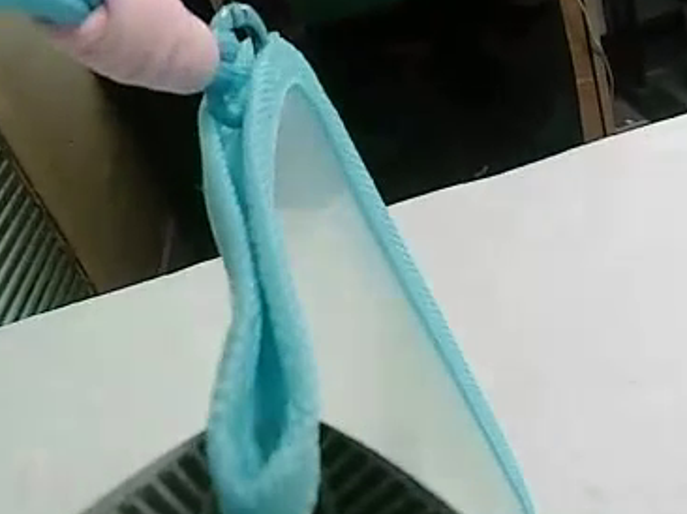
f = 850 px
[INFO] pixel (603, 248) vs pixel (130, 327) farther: Pixel (130, 327).
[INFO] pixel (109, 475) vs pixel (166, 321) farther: Pixel (166, 321).
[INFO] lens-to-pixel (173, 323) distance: 405 mm.
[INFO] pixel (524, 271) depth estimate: 362 mm.
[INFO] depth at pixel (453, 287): 367 mm.
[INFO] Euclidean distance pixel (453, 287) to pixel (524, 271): 31 mm.
